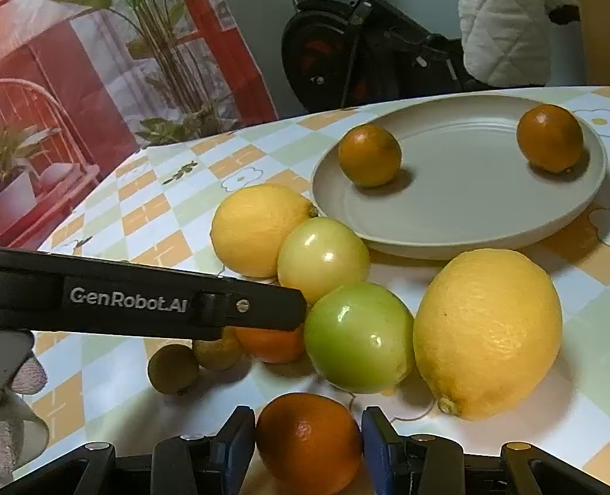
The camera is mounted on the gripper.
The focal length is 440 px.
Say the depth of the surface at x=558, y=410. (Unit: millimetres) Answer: 142 mm
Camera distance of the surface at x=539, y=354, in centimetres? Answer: 12.5 cm
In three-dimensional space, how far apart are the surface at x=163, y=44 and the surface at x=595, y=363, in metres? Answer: 1.086 m
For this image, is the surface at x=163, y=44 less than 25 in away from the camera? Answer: nope
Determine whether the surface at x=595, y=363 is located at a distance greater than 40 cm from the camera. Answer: nope
